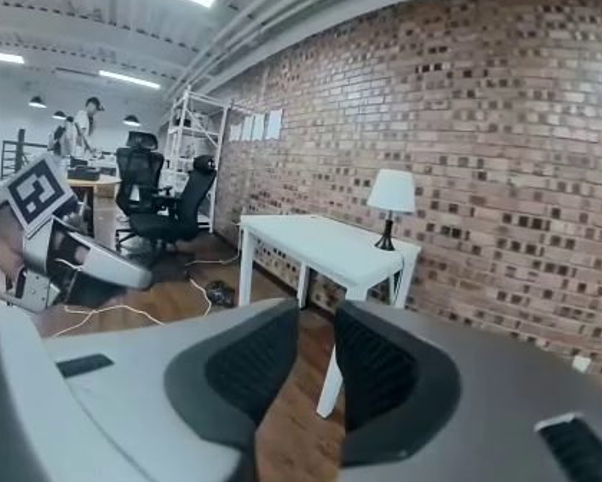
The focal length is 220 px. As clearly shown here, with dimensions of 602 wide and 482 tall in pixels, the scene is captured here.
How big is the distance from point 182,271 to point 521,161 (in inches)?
93.79

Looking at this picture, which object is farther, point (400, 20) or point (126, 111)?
point (126, 111)

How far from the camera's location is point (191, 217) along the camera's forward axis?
1713mm

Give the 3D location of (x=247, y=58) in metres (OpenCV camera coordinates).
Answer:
(-0.731, -2.190, 2.025)

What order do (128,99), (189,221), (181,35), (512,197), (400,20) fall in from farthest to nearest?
(128,99), (181,35), (189,221), (400,20), (512,197)

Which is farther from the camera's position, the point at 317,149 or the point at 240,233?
the point at 240,233

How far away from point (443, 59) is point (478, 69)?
0.648ft

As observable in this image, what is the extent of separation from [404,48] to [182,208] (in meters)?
2.066

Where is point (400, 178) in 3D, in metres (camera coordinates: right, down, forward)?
(0.405, -0.242, 0.790)

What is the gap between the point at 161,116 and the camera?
13.267 feet

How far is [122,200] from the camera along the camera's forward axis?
1.782m

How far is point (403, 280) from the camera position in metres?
1.033

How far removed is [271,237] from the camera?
94.2cm

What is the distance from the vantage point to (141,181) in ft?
5.922

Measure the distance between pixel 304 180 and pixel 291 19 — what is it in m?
1.678

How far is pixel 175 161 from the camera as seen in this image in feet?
7.409

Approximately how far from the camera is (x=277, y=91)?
65.70 inches

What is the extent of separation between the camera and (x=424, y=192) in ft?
3.145

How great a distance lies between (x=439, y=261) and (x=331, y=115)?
113.3 centimetres

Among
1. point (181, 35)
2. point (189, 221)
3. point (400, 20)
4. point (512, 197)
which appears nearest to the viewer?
point (512, 197)

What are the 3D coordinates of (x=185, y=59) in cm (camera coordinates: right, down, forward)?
(-192.5, -269.7, 243.0)

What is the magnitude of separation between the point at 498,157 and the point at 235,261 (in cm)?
224.9

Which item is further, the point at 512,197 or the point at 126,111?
the point at 126,111
